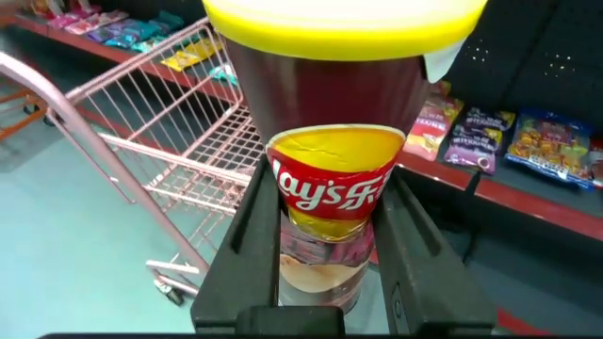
**Can you tell me whether pixel (107, 25) or pixel (38, 80) is closer to the camera?**
Pixel (38, 80)

**Now determine: pixel (26, 281) or pixel (544, 315), which is farther from the camera?**
Pixel (26, 281)

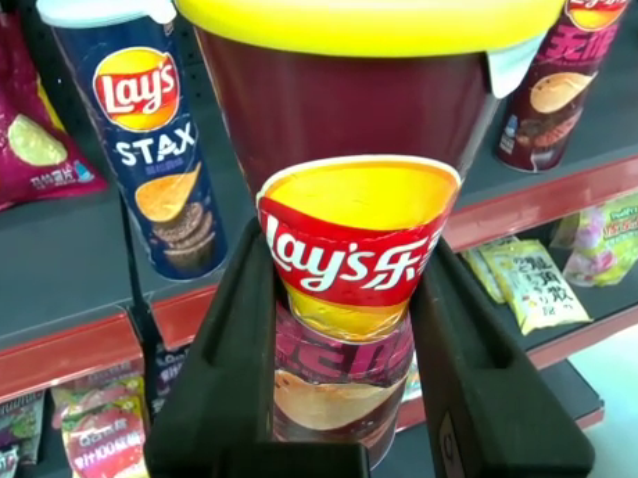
**Can you tell me whether pixel (222, 164) or pixel (126, 398) is closer to the camera?**
Pixel (222, 164)

**Now determine: pixel (139, 211) or pixel (27, 115), which is farther from the camera?**
Pixel (27, 115)

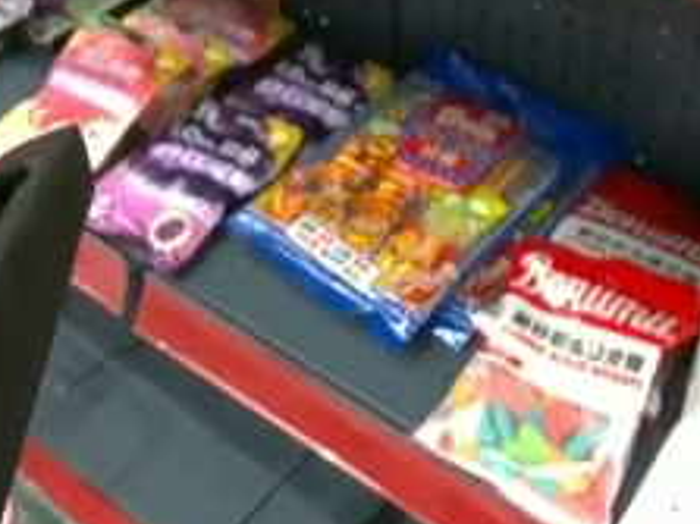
**Can you tell me whether pixel (61, 393) or pixel (393, 475) is closer to the camera?**
Pixel (393, 475)

**Now determine: pixel (516, 415) or pixel (362, 214), which is farther from the camera?**
Pixel (362, 214)

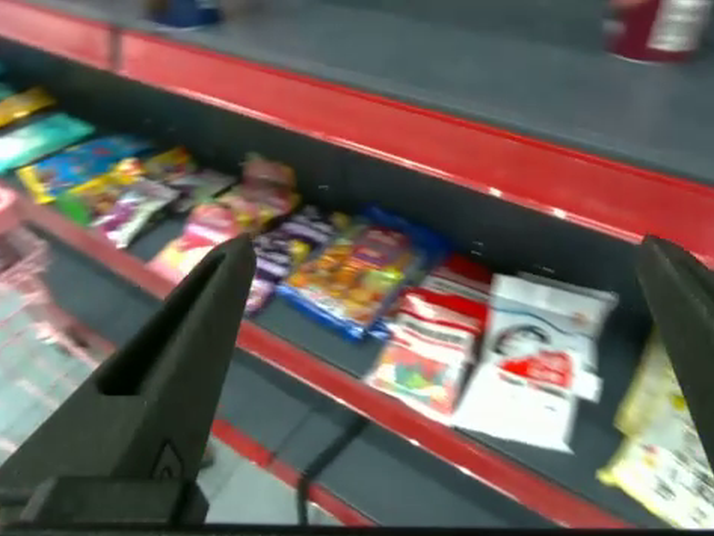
**Can you tell me whether pixel (492, 157) or pixel (491, 458) is closer to the camera?**
Pixel (492, 157)

**Now determine: pixel (418, 283) or pixel (124, 287), which is farther from the camera?**
Pixel (124, 287)

